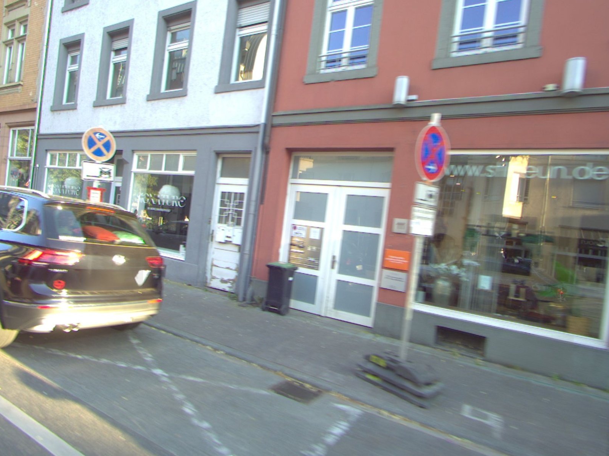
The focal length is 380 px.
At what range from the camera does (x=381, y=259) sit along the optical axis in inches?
268

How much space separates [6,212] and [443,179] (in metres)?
4.88

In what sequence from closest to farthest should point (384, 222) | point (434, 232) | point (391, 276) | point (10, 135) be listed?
1. point (434, 232)
2. point (391, 276)
3. point (384, 222)
4. point (10, 135)

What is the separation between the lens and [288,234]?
304 inches

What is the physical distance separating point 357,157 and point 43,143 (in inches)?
425

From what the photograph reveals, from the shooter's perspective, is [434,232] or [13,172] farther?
[13,172]

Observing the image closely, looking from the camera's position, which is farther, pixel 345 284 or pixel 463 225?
pixel 463 225

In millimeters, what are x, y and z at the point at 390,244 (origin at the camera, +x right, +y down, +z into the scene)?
(1444, 272, 6409)

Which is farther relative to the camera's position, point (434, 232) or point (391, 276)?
point (391, 276)

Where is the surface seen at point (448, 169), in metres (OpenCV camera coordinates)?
(1.63, -0.63, 4.37)

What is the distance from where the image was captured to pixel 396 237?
6.35 meters

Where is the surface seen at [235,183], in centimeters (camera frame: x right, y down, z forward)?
(-154, -95, 828)

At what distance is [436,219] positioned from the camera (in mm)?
4309

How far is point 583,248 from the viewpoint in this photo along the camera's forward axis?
26.2 ft

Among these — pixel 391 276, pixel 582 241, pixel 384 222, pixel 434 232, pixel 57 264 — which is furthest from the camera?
pixel 582 241

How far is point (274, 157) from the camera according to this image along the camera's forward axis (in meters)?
7.59

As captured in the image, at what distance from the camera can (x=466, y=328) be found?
5.71 metres

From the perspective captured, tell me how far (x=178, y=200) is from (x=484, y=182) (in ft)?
22.1

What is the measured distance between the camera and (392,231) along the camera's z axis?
638 centimetres

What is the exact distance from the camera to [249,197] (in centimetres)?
782

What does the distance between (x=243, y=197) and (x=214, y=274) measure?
6.38ft

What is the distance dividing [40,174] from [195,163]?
22.3 feet

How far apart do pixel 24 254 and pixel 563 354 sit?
21.4 feet
